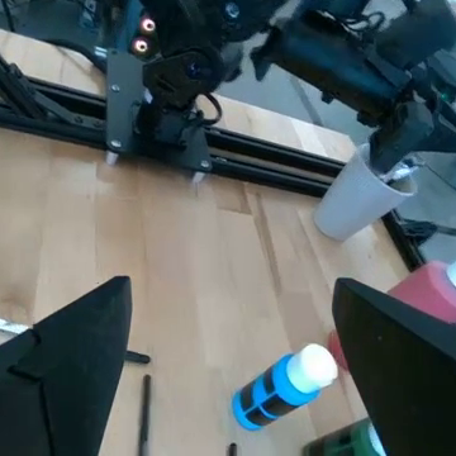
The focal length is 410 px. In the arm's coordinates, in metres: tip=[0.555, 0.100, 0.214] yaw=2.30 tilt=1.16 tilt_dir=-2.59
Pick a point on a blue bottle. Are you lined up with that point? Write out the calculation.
Blue bottle: pixel (283, 388)
Going straight down, the gripper lands: below the picture
Offset right in the picture ~ 0.115 m
Offset up in the picture ~ 0.053 m
Picture right, in the arm's axes = (cos(yaw), sin(yaw)) = (cos(2.30), sin(2.30)) = (-0.666, 0.746)
Picture up, in the arm's axes = (-sin(yaw), cos(yaw)) = (-0.746, -0.666)
Move = offset right * picture right + offset up * picture up = 0.115 * (-0.666, 0.746) + 0.053 * (-0.746, -0.666) = (-0.116, 0.050) m
Target = tip + move = (0.555, 0.100) + (-0.116, 0.050) = (0.439, 0.150) m
Length of the move = sqrt((-0.116)**2 + 0.050**2) = 0.126 m
Lined up (within 0.02 m)? 0.126 >= 0.02, so no
